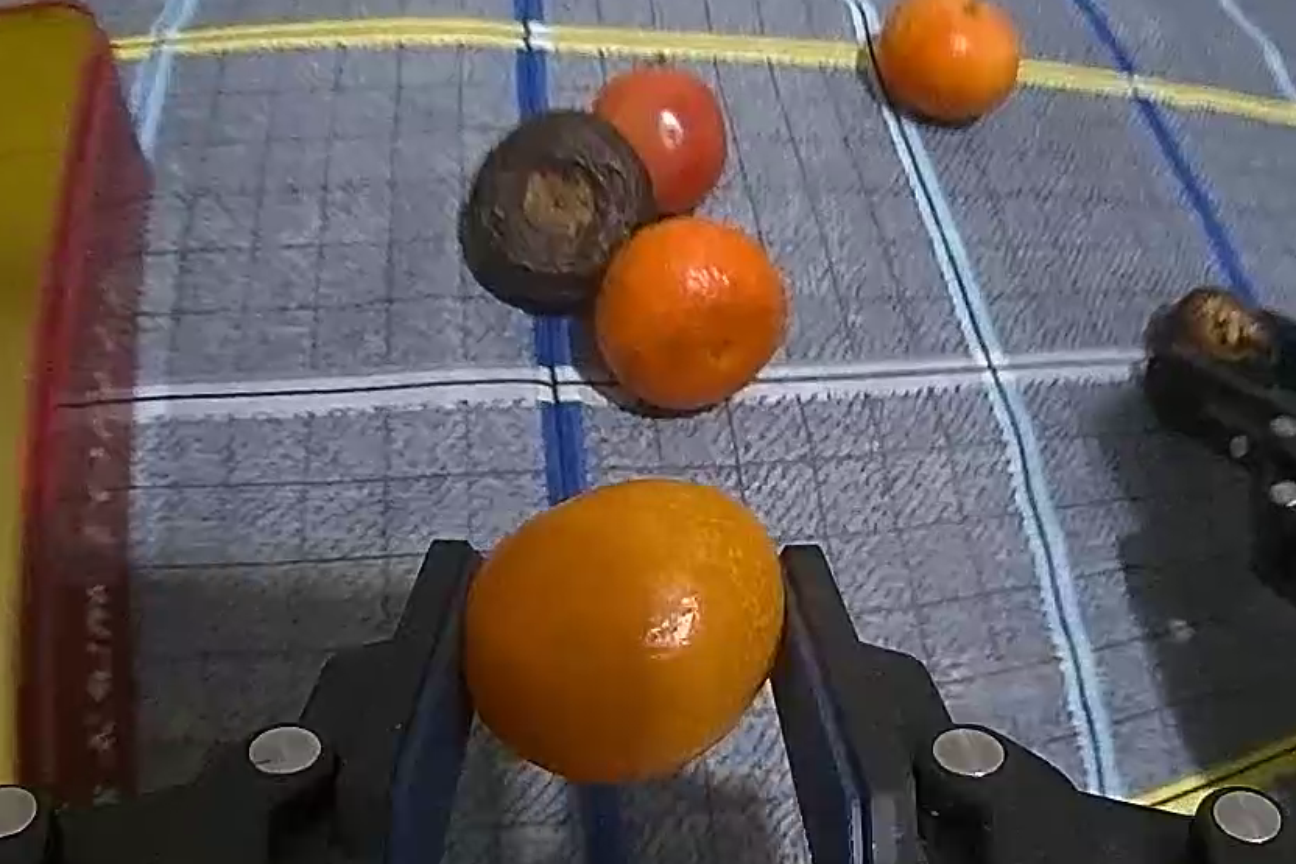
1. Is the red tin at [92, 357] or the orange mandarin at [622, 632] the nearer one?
the orange mandarin
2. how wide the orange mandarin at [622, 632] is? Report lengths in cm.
approx. 3.5 cm
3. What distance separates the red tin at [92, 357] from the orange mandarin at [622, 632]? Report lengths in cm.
approx. 11.6 cm
